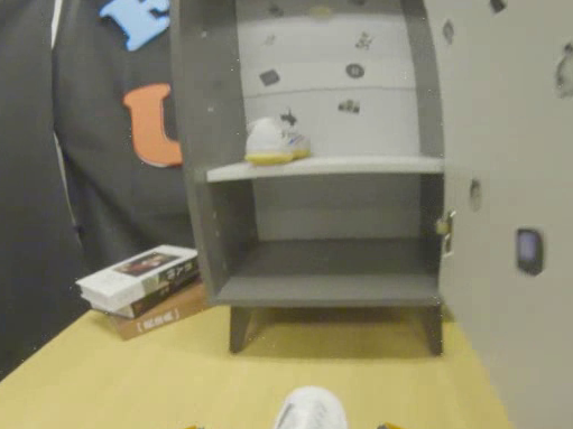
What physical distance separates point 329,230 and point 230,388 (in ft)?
1.48

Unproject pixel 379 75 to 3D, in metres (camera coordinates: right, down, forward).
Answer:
(0.188, -0.346, 0.709)

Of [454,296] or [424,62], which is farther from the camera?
[424,62]

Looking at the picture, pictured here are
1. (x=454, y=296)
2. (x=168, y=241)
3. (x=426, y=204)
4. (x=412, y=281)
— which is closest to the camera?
(x=454, y=296)

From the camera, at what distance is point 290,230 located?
82.8 cm

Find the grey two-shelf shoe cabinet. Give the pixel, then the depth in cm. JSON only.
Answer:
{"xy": [320, 164], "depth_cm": 50.5}

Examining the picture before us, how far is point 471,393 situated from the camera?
1.359 ft

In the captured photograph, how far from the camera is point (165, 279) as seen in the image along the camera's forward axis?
2.459 feet

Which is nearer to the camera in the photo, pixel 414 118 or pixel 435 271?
pixel 435 271

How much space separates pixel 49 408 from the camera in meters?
0.42

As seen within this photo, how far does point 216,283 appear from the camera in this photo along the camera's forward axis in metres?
0.56

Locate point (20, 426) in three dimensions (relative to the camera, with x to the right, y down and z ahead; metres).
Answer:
(-0.421, 0.336, 0.361)

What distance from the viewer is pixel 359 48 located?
70.5 cm

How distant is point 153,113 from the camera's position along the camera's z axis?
1.00 metres

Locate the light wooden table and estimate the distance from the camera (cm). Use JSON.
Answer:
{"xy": [95, 399], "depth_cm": 45.2}

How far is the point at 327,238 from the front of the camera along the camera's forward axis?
814 millimetres

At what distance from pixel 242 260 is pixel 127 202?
53.1 centimetres

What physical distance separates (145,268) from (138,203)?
345 mm

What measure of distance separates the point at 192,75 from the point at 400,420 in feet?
2.04
